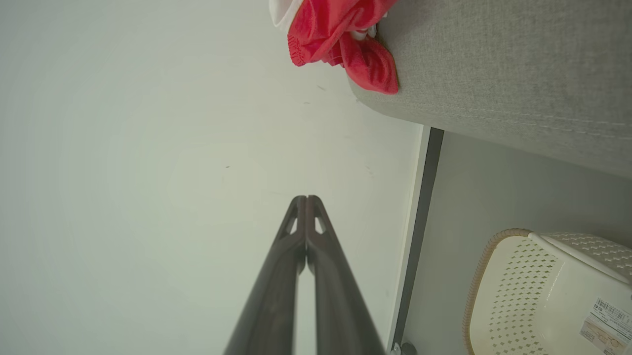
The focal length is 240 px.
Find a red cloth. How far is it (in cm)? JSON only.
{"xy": [321, 41], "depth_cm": 21.5}
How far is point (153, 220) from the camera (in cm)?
65.5
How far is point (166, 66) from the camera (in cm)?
50.6
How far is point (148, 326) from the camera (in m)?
0.82
